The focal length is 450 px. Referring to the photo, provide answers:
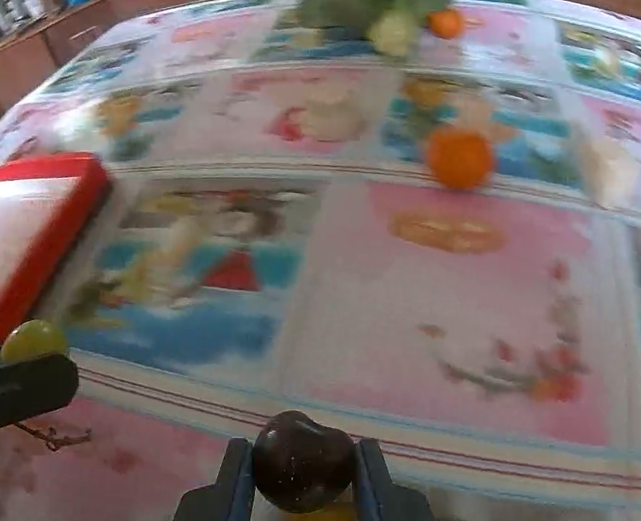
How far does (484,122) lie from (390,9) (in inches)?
5.45

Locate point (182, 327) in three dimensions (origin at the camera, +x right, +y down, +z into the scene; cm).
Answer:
(-6.2, 2.9, 19.4)

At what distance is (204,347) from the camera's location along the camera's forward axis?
0.609 feet

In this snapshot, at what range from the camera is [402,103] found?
0.294m

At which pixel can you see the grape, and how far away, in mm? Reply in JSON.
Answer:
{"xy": [33, 339], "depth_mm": 133}

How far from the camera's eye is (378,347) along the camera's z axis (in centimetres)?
17.5

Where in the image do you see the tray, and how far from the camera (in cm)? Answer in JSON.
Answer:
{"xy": [33, 170], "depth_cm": 28.6}

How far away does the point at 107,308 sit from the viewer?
0.210 metres

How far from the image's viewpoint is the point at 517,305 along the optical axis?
179 mm

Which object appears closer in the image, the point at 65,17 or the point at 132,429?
the point at 132,429

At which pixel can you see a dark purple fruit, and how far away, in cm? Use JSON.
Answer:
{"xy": [303, 460], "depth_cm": 10.3}

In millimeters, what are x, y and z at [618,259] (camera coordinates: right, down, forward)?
(148, -7, 188)

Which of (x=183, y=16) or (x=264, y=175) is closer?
(x=264, y=175)

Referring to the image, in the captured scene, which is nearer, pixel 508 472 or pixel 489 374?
pixel 508 472

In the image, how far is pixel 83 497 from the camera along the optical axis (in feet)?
0.474

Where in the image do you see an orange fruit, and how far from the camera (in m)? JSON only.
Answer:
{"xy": [459, 157], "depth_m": 0.212}

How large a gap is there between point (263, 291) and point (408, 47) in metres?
0.249

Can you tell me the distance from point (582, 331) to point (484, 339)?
0.151 ft

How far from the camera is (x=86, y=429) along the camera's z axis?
0.165 metres

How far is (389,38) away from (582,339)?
27.1 centimetres

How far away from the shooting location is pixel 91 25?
3.921 ft
